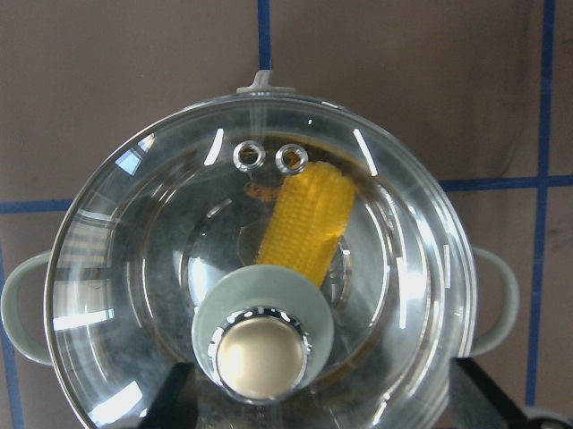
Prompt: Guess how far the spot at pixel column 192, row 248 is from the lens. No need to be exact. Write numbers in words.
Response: Thirty centimetres

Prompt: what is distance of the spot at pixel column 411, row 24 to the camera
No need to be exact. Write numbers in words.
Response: Thirty-four centimetres

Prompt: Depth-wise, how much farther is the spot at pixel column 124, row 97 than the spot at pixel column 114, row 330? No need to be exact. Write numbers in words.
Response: Nine centimetres

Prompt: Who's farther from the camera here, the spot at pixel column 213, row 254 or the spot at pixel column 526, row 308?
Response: The spot at pixel column 526, row 308

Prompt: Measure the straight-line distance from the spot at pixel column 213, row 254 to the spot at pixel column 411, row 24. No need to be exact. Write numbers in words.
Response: Twenty-four centimetres

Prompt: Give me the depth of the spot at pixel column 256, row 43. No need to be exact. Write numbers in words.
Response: Thirty-four centimetres

